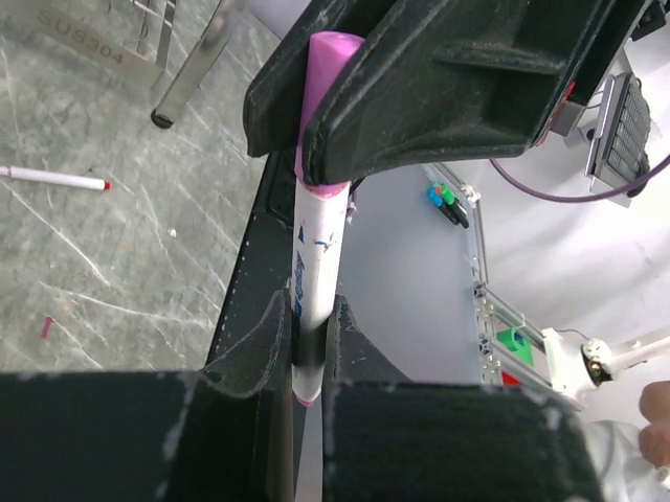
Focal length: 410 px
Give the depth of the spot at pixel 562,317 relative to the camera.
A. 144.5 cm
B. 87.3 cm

A

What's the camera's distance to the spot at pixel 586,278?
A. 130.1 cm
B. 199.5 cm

A

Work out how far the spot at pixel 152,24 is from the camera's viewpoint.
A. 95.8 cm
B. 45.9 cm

B

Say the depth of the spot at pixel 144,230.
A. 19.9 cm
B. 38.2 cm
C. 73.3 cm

B

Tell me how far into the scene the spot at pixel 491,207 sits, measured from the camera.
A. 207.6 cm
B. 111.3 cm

B

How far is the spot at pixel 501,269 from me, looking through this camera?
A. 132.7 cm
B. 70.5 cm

A

